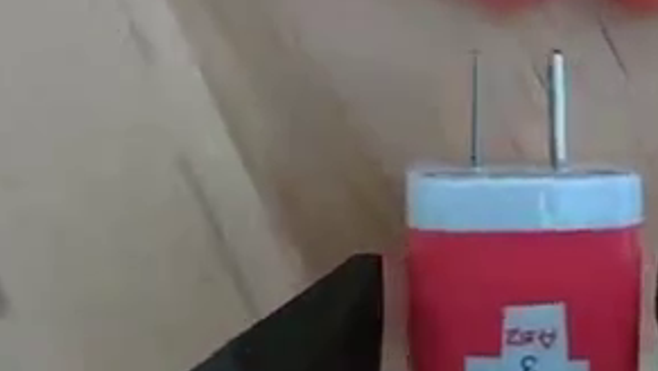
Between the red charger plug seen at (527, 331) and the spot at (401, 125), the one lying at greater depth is the spot at (401, 125).
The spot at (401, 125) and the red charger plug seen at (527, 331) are 2 inches apart.
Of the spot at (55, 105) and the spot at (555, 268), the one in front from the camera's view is the spot at (555, 268).
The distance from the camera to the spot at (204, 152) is 5 inches.
